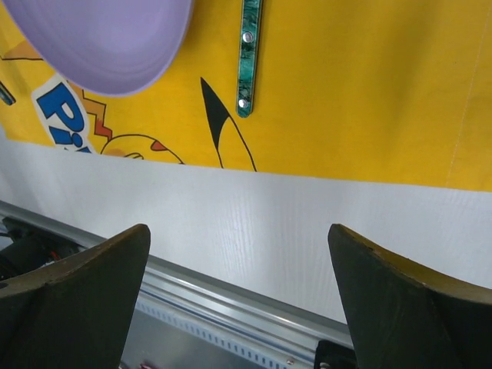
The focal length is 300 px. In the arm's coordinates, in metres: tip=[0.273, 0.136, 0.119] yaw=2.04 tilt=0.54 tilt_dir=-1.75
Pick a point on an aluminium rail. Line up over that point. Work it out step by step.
Aluminium rail: at (231, 307)
Spot straight below the gripper: (299, 147)
Gap right in the picture ≈ -0.068 m
Gap up in the picture ≈ -0.249 m
Picture right, in the arm's axes = (cos(yaw), sin(yaw)) = (cos(2.04), sin(2.04)) = (-0.452, 0.892)
Picture up, in the arm's axes = (-sin(yaw), cos(yaw)) = (-0.892, -0.452)
Move = gap right × picture right + gap up × picture up = -0.068 × (-0.452, 0.892) + (-0.249) × (-0.892, -0.452) = (0.253, 0.052) m
Target = tip + move = (0.273, 0.136) + (0.253, 0.052) = (0.526, 0.188) m
Length of the move = √(0.253² + 0.052²) = 0.258 m
Lined up before moving (within 0.02 m)? 0.258 ≥ 0.02, so no
